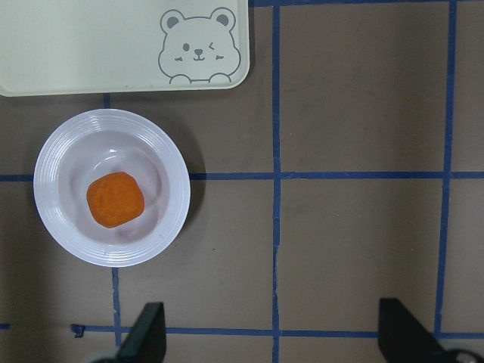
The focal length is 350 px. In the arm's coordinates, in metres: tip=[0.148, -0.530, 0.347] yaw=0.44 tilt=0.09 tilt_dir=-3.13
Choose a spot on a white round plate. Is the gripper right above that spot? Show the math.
White round plate: pixel (100, 143)
Where the gripper would land: (272, 208)
Offset right in the picture ≈ -0.240 m
Offset up in the picture ≈ 0.095 m
Picture right, in the arm's axes = (cos(yaw), sin(yaw)) = (cos(0.44), sin(0.44)) = (0.905, 0.426)
Picture up, in the arm's axes = (-sin(yaw), cos(yaw)) = (-0.426, 0.905)
Move = offset right · picture right + offset up · picture up = -0.240 · (0.905, 0.426) + 0.095 · (-0.426, 0.905) = (-0.258, -0.016) m
New position = tip + move = (0.148, -0.530) + (-0.258, -0.016) = (-0.110, -0.546) m
Length of the move = √((-0.258)² + (-0.016)²) = 0.258 m
Lined up (within 0.02 m)? 0.258 ≥ 0.02, so no
